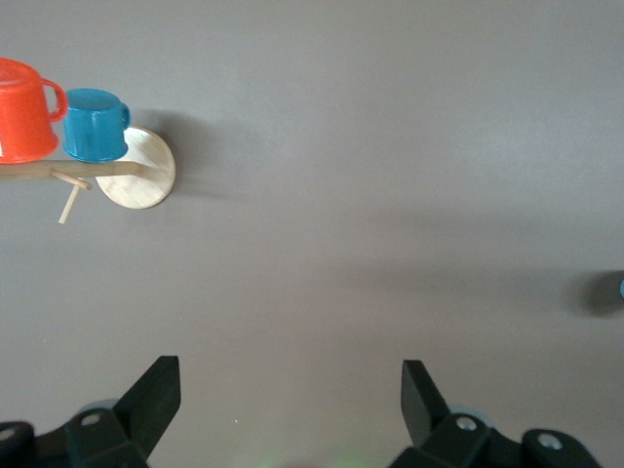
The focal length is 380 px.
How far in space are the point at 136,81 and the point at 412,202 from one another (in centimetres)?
47.9

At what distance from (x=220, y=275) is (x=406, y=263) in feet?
1.03

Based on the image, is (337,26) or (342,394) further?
(342,394)

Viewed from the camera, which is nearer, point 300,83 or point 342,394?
point 300,83

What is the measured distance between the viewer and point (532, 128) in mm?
584

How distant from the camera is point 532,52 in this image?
563 millimetres

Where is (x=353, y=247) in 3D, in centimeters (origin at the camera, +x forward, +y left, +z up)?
(62.9, -6.4, -1.5)

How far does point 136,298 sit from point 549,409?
2.499 feet

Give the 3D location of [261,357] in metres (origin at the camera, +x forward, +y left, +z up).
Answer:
(0.673, 0.095, -0.212)

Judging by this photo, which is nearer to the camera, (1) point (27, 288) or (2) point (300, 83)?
(2) point (300, 83)

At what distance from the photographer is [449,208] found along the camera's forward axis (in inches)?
24.07

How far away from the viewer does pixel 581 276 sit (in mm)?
626

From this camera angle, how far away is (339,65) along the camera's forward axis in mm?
576

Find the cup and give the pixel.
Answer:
(620, 288)

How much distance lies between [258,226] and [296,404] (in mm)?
333

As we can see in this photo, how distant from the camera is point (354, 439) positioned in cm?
69.8

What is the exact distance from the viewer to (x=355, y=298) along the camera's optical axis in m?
0.65

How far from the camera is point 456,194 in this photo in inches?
23.90
